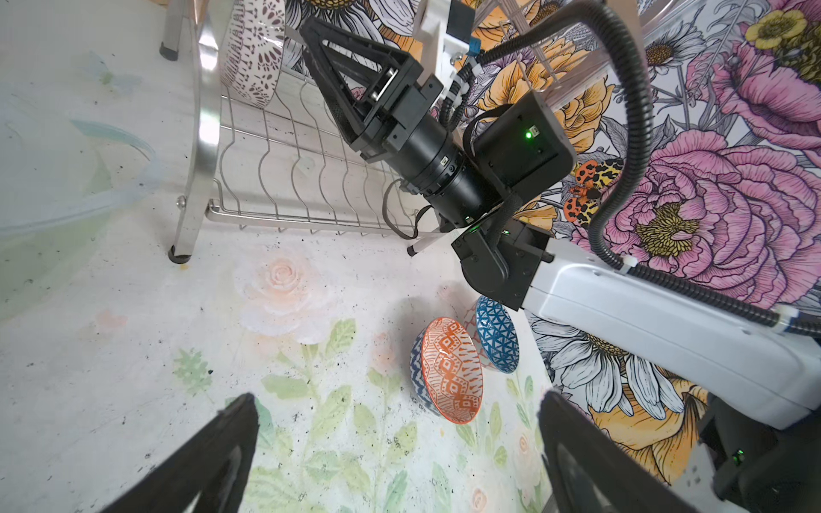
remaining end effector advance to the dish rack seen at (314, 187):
32.4 centimetres
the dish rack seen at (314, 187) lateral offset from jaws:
left by 11.1 centimetres
